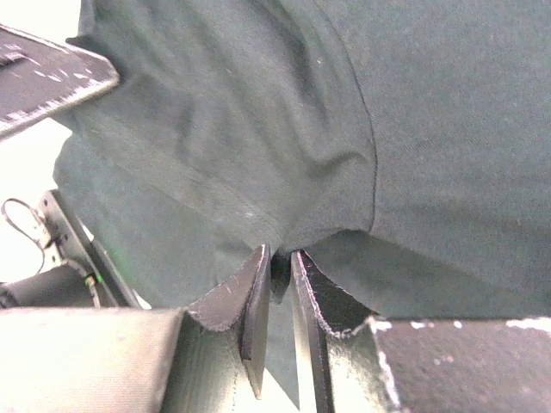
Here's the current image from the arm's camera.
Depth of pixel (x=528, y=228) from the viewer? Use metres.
0.130 metres
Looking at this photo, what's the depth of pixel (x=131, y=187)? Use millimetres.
257 millimetres
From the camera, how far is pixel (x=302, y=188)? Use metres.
0.175 metres
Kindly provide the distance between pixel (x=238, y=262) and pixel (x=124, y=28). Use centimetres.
16.0 centimetres
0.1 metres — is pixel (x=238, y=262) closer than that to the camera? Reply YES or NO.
NO
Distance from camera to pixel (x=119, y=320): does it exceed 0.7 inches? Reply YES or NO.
YES
